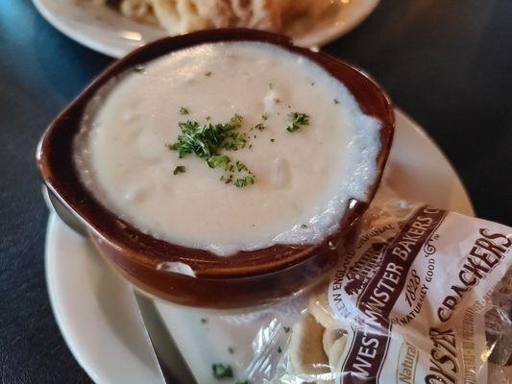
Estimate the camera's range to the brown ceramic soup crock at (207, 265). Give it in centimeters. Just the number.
31.3
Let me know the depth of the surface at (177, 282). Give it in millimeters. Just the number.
329
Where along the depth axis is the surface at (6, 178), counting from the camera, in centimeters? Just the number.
42.1
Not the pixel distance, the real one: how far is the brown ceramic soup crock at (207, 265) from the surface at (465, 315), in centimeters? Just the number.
9.2
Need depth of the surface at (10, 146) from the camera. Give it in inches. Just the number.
17.1
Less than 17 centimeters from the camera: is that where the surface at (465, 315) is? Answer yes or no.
no
